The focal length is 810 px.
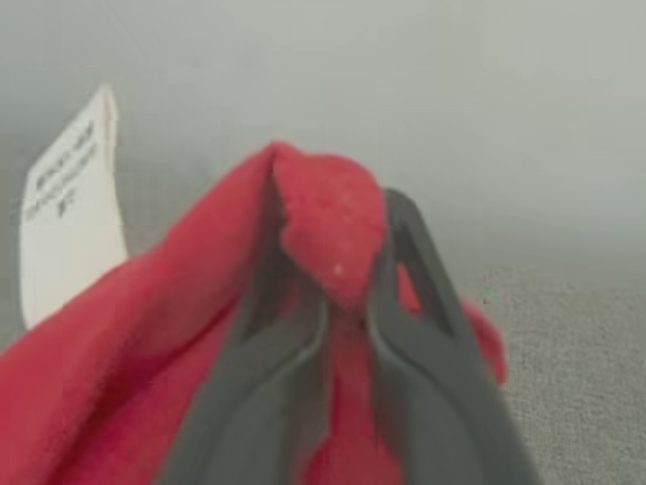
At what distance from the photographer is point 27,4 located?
487 mm

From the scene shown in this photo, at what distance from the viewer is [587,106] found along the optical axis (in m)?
0.438

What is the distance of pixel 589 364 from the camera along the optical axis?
296 mm

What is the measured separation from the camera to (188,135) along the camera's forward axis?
20.40 inches

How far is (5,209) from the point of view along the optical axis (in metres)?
0.356

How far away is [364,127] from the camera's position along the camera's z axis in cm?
48.2

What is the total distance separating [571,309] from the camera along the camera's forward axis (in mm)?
320

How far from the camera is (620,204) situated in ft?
1.546

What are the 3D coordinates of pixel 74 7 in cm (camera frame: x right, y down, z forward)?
(-14.7, -14.0, 48.1)

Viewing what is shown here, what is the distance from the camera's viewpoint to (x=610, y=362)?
29.8cm
